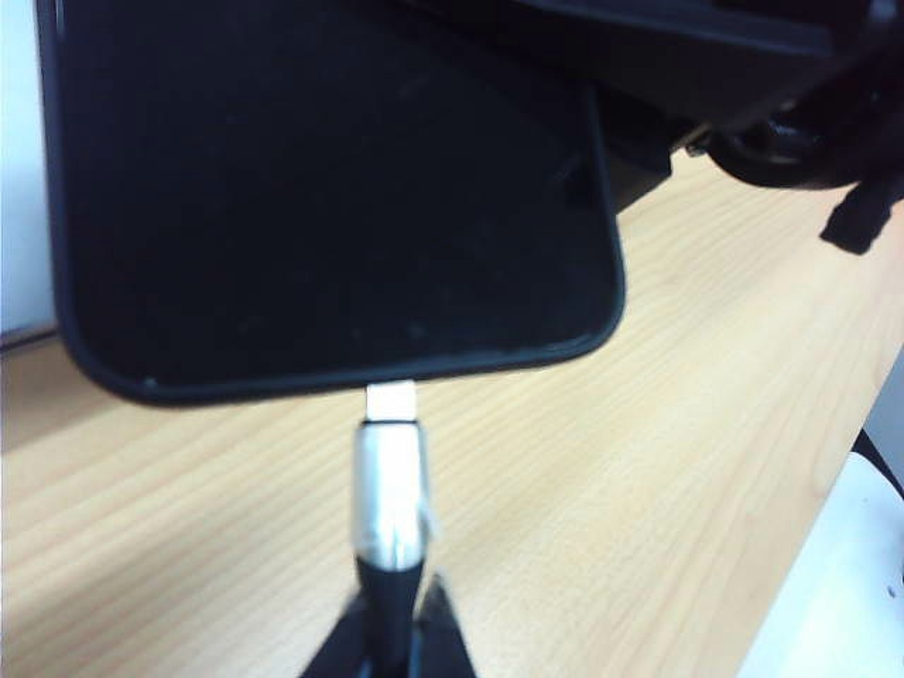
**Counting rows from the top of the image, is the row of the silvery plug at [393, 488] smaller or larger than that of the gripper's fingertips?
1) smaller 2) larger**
1)

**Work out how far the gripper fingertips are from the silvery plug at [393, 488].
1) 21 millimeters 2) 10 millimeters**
1)

